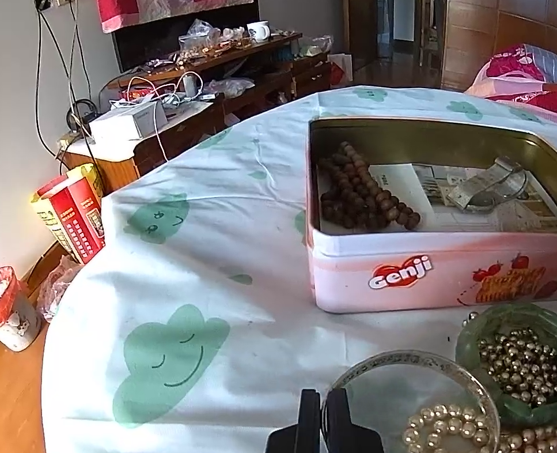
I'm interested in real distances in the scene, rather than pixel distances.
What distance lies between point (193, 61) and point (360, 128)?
118.9cm

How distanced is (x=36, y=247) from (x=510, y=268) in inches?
59.32

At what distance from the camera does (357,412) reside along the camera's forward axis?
4.84 inches

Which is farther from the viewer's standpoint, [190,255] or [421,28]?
[421,28]

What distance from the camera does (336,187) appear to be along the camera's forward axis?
238 mm

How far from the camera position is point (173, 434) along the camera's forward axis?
117 mm

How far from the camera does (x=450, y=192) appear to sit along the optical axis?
9.26 inches

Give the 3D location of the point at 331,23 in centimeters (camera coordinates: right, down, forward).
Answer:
(38.3, -176.6, 266.1)

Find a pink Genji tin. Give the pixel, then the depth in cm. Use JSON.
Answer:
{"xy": [429, 274], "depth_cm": 15.3}

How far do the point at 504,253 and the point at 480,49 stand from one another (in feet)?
10.260

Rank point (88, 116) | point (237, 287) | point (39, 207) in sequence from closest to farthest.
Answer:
point (237, 287) → point (39, 207) → point (88, 116)

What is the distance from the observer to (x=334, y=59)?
2.653 m

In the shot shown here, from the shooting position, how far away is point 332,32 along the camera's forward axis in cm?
271.0

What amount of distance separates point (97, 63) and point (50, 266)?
0.830m

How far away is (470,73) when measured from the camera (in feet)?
8.382

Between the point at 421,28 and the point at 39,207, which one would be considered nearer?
the point at 39,207

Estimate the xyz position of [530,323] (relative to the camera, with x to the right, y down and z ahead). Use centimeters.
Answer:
(11.9, 4.0, 13.3)

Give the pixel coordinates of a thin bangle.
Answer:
(453, 372)

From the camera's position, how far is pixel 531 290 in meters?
0.154
